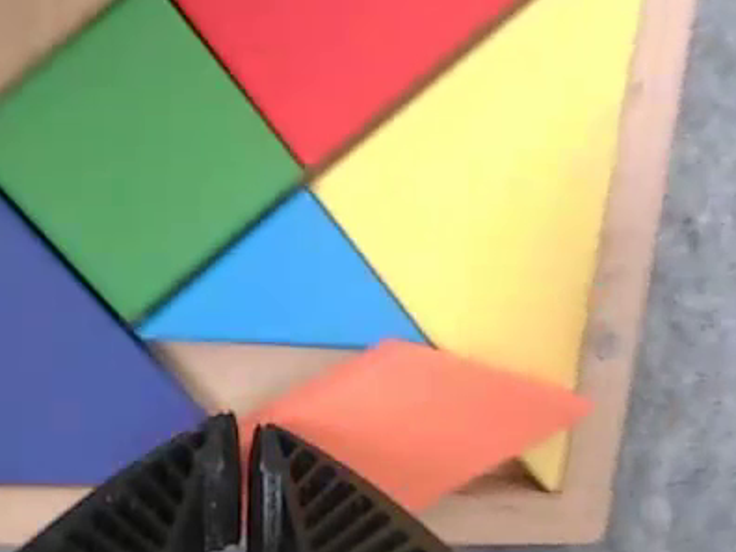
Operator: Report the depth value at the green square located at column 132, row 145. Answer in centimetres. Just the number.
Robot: 12.0
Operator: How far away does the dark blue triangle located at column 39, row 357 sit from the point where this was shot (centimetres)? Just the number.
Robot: 12.2
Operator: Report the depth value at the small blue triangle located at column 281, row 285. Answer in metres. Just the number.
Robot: 0.129
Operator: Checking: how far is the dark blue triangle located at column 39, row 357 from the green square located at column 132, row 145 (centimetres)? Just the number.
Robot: 3.5
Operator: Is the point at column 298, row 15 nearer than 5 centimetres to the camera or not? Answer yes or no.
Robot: no
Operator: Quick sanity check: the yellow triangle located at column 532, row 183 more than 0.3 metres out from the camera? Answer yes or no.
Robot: no
